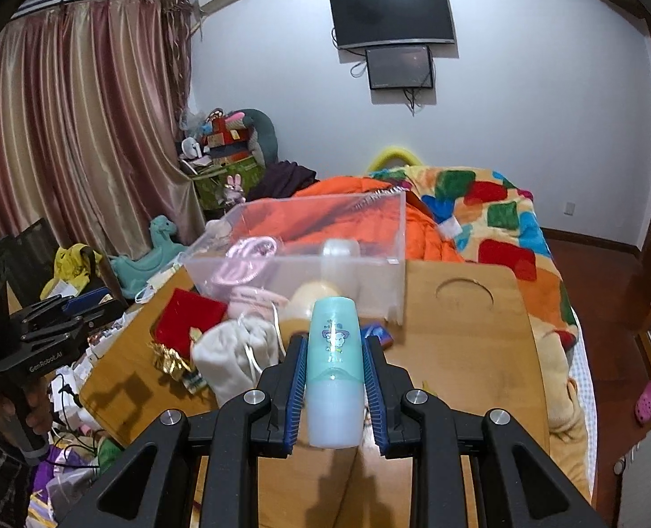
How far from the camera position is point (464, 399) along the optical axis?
0.19 m

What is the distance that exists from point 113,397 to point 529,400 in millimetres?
431

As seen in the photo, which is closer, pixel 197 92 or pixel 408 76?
pixel 408 76

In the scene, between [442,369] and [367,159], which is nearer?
[442,369]

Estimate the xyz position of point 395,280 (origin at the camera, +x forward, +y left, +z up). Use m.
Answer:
(0.236, -0.061, -0.014)

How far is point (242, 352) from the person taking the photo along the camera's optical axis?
174mm

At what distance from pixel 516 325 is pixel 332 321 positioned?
9.05 inches

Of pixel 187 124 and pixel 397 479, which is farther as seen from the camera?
pixel 187 124

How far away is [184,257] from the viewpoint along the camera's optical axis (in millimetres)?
306

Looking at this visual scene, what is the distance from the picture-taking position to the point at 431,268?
13.21 inches

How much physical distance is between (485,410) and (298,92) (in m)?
2.04

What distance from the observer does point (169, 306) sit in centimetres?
26.7

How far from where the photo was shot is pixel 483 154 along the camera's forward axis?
147.4 cm

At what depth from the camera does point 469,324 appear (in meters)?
0.25

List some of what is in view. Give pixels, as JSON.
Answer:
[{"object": "clear bin", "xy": [292, 266]}]

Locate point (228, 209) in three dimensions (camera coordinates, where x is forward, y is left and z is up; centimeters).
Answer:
(124.7, 46.1, 26.4)

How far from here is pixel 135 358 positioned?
274 mm

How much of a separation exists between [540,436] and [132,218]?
7.147 feet
